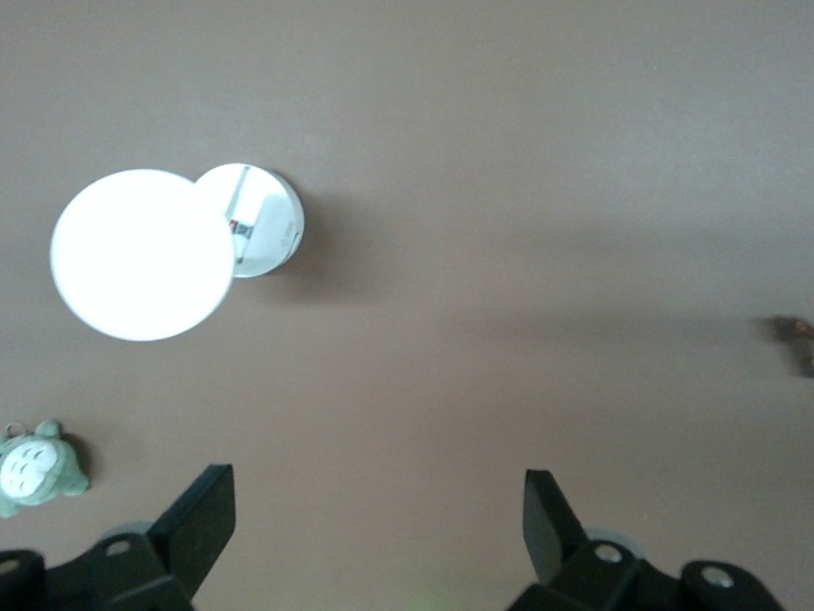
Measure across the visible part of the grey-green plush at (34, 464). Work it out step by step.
True span ~ 8.4 cm
Opposite edges: (25, 434), (46, 502)
Span in pixels = sqrt((46 - 25)**2 + (502 - 434)**2) = 71 px
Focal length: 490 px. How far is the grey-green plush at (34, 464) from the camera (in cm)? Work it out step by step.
Depth = focal length * true span / span in pixels = 490 * 8.4 / 71 = 58.0 cm
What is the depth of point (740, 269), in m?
0.55
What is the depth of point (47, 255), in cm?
55.8
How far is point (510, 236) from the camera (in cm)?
54.5
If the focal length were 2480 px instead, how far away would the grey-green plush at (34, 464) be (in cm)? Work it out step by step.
Depth = focal length * true span / span in pixels = 2480 * 8.4 / 71 = 293.4 cm
